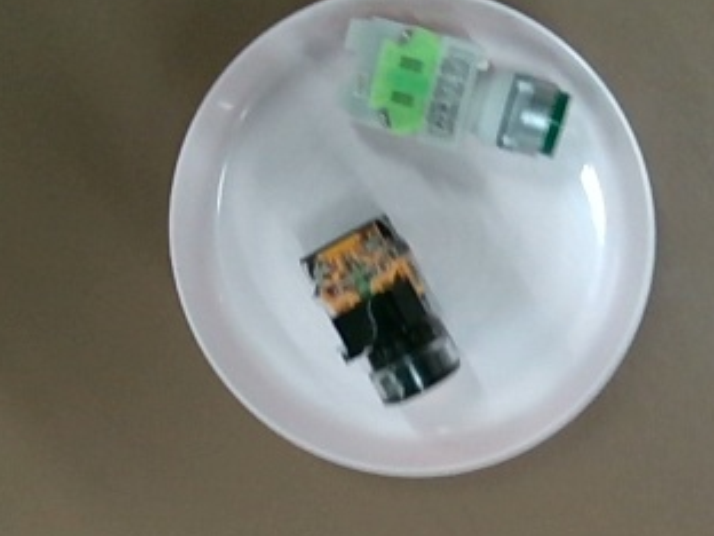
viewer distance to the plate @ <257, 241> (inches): 14.2
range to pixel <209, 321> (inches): 14.2
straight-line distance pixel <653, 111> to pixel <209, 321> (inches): 7.4
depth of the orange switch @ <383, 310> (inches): 13.0
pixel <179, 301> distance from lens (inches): 14.8
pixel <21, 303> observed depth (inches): 15.3
